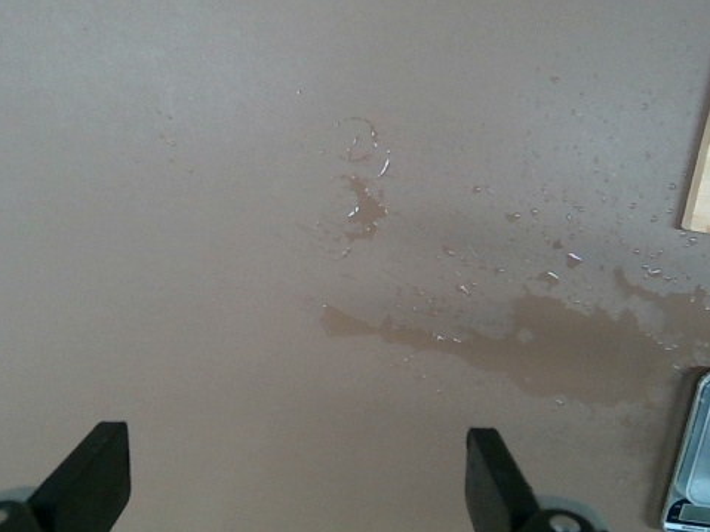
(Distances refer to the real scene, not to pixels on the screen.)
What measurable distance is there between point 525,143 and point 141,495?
579mm

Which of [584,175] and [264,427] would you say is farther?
[264,427]

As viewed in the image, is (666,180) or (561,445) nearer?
(666,180)

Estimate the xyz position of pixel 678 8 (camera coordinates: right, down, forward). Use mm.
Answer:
(324, -259, 572)

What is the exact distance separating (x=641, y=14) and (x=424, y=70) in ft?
0.734

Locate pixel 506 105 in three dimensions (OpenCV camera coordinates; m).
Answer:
(0.154, -0.164, 0.585)

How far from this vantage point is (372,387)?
0.645m

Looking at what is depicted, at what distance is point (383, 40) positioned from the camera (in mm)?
564

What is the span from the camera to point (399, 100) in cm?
57.8

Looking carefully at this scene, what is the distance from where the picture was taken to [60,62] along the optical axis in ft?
1.812

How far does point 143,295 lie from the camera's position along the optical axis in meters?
0.609

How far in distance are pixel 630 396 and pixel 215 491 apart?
0.485m

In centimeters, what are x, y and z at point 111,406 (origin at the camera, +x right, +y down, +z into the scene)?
(-27.1, 15.7, 63.5)

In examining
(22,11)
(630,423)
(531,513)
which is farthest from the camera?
(630,423)

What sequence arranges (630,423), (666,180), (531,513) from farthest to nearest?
(630,423)
(666,180)
(531,513)

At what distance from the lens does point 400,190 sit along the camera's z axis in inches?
23.57

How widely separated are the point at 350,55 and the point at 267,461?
1.485 ft

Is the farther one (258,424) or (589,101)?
(258,424)

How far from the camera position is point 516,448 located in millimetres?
670

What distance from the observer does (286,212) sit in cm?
59.8

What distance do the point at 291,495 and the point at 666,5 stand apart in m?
0.660

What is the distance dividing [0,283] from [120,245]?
0.452 feet

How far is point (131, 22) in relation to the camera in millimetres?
548
